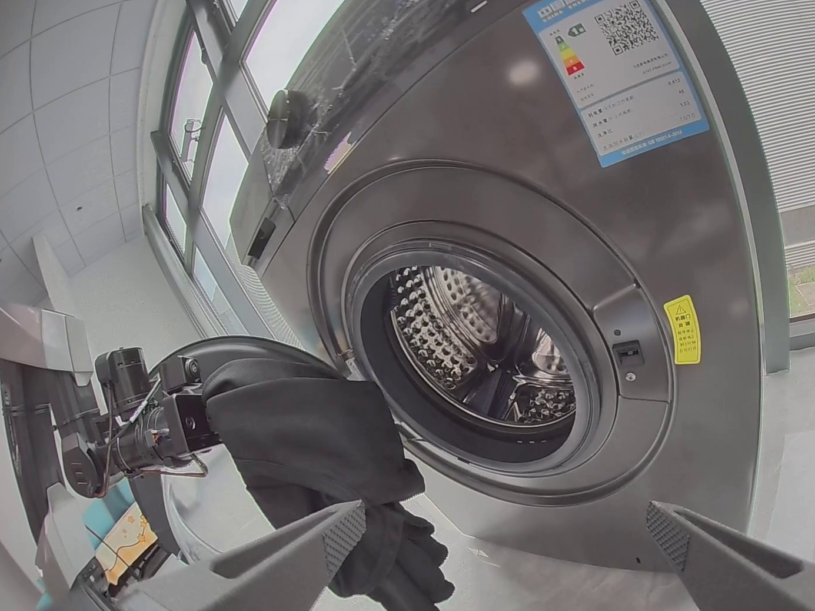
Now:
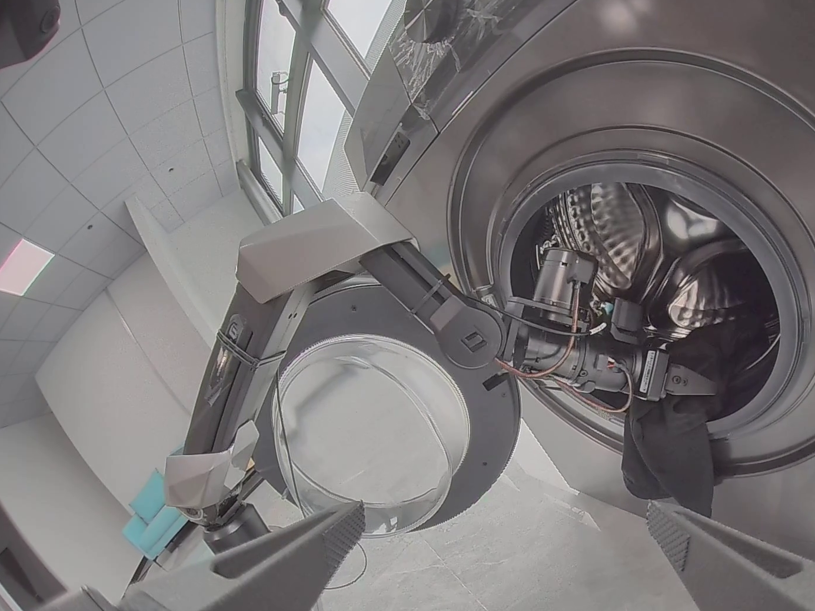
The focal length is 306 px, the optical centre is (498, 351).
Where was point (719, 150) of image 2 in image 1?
[486, 234]
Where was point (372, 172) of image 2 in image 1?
[248, 247]
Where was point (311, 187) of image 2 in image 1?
[214, 240]
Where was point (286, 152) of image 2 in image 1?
[191, 201]
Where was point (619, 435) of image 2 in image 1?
[481, 477]
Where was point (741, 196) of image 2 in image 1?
[508, 269]
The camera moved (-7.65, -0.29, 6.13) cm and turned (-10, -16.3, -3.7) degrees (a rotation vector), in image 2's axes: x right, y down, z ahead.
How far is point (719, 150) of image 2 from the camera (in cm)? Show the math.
Same point in image 1: (486, 234)
Lens distortion: too large to triangulate
Depth by eye ≈ 14.2 cm
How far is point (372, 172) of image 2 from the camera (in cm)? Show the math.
Same point in image 1: (248, 247)
Lens distortion: too large to triangulate
Depth by eye ≈ 35.6 cm
